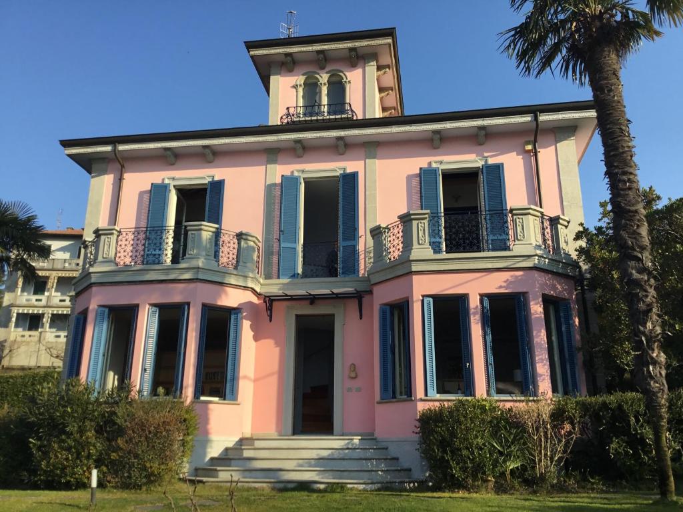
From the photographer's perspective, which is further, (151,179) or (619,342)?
(151,179)

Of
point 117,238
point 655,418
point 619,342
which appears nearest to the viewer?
point 655,418

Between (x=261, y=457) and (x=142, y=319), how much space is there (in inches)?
155

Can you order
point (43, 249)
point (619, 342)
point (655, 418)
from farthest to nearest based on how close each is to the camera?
point (43, 249)
point (619, 342)
point (655, 418)

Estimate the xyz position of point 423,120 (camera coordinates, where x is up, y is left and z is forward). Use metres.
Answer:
(3.38, -2.04, 14.50)

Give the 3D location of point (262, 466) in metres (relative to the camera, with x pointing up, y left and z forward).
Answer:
(-4.07, 1.53, 11.26)

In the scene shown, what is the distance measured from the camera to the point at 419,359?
454 inches

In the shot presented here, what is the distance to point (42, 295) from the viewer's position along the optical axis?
150 ft

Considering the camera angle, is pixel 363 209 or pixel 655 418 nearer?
pixel 655 418

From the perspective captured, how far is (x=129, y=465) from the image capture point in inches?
393

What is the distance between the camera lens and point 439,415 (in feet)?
32.9

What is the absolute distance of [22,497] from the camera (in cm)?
890

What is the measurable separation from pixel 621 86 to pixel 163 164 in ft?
36.6

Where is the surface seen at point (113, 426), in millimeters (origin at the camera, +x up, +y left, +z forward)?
(-3095, 4148, 10562)

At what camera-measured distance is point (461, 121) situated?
1429 cm

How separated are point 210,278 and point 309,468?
4568 millimetres

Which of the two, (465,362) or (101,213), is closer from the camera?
(465,362)

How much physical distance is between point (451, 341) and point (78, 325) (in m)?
9.33

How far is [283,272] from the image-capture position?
14023 millimetres

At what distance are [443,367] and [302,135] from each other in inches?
279

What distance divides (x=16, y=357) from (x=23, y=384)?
18578 millimetres

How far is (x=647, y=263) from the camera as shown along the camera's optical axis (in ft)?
29.5

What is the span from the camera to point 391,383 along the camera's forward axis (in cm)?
1204
